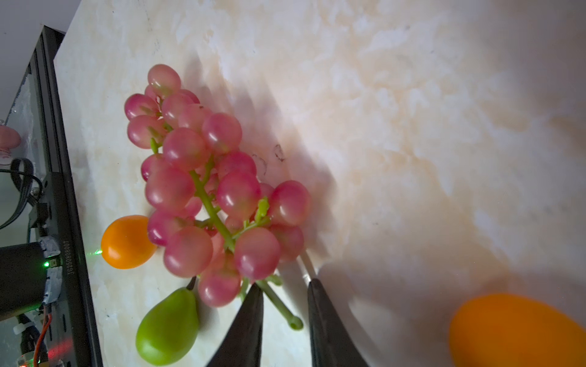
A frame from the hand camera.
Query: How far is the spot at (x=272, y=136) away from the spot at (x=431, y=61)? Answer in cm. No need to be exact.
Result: 7 cm.
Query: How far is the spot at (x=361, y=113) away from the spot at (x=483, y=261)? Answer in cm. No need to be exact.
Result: 7 cm.
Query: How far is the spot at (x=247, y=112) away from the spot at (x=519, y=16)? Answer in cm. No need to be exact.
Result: 11 cm.
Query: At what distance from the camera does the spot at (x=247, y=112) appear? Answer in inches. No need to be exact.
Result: 5 in.
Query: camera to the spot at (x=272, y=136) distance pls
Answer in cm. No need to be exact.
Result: 11 cm.
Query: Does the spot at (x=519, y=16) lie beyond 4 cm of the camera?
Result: Yes.
